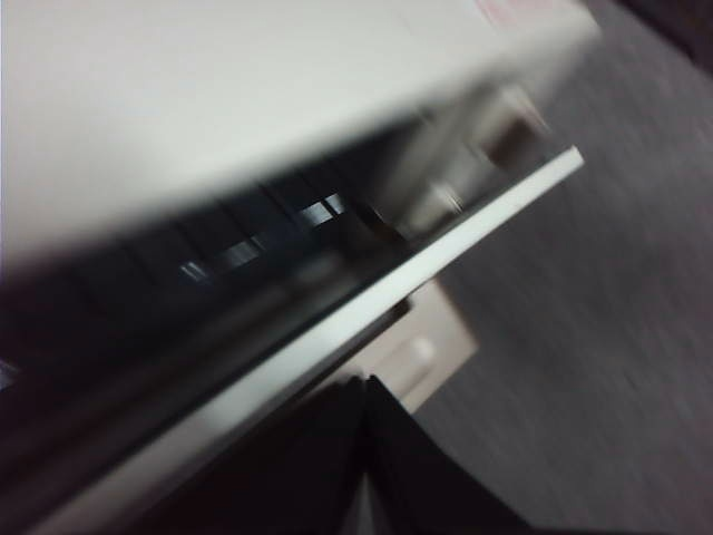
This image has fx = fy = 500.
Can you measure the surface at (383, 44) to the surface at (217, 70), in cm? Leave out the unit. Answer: 5.4
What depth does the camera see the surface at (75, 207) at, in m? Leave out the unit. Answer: 0.100
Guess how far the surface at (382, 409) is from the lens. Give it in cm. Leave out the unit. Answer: 9.9
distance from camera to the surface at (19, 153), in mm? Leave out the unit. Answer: 103
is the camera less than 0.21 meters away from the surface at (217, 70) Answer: Yes
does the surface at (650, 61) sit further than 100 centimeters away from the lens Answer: No
